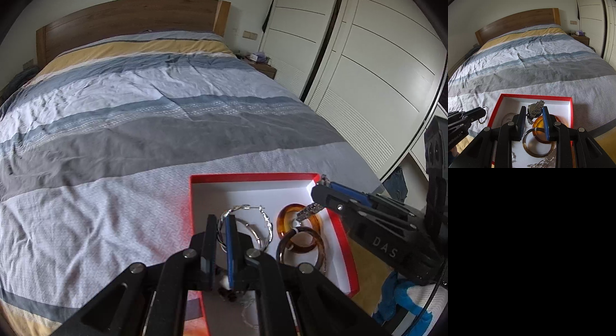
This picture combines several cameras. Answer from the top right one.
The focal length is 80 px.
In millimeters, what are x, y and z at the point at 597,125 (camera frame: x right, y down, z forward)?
(169, 104, 132)

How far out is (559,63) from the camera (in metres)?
0.356

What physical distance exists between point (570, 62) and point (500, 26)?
1631mm

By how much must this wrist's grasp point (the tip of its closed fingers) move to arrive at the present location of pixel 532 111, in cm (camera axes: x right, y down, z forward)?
(-0.4, -0.1, -1.1)

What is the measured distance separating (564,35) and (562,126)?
1063 mm

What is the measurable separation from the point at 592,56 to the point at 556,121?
50.5 centimetres

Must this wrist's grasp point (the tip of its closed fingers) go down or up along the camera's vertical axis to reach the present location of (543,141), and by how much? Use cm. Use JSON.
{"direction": "down", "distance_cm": 8.8}

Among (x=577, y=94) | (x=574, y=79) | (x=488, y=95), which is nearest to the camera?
(x=577, y=94)

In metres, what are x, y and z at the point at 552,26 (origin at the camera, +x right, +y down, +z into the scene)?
(0.321, -0.941, 1.023)

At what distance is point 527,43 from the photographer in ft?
2.383

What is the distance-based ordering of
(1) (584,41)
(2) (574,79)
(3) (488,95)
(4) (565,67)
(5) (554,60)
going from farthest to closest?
(1) (584,41), (5) (554,60), (4) (565,67), (3) (488,95), (2) (574,79)

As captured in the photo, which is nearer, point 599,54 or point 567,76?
point 567,76

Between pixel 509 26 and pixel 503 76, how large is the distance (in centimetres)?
145.8

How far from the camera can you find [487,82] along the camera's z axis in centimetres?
37.5

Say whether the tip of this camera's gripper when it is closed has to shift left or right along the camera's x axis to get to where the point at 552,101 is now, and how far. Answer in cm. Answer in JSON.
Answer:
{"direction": "right", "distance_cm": 4.9}

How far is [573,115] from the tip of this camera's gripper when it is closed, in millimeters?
87

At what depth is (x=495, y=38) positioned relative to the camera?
116.3 cm

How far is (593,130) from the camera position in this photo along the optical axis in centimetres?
12.9

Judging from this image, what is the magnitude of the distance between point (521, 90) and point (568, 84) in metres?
0.162

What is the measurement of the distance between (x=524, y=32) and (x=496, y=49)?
1.819ft

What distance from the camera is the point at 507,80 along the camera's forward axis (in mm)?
337

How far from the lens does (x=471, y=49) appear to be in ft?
4.851

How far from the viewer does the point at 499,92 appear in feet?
0.960

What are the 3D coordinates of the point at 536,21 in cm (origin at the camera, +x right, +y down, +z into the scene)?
(7.5, -122.0, 118.5)

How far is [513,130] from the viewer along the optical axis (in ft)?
0.231

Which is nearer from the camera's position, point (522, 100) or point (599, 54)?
point (522, 100)
